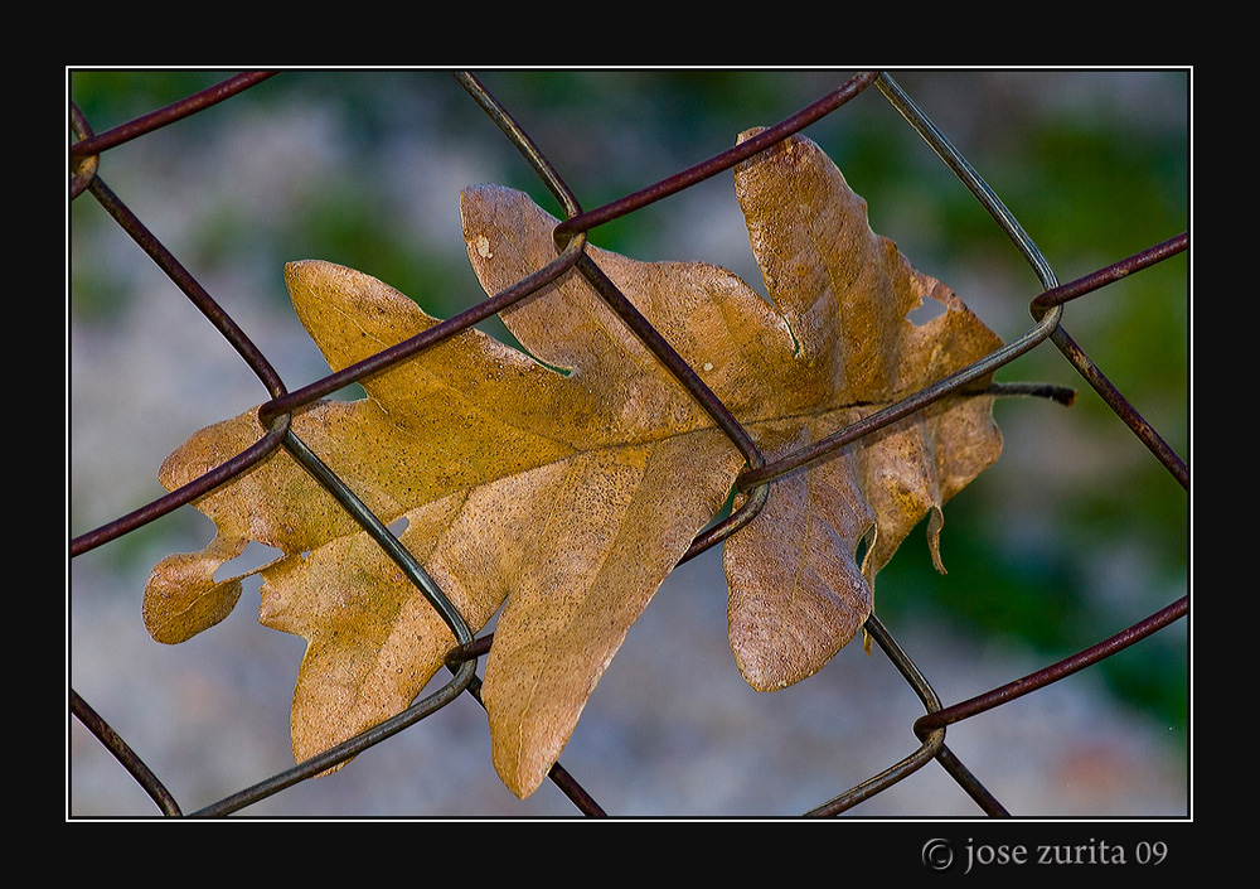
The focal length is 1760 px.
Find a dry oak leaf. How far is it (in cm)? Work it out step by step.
Position in the image: (592, 462)
Edge pixels: (145, 619), (983, 329)
Span in the image = sqrt((983 - 145)**2 + (619 - 329)**2) = 887 px
Physical span ~ 10.5 cm
Depth = focal length * physical span / span in the image = 1760 * 10.5 / 887 = 20.8 cm
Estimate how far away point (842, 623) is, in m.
0.200
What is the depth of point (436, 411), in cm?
20.7
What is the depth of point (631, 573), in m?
0.205
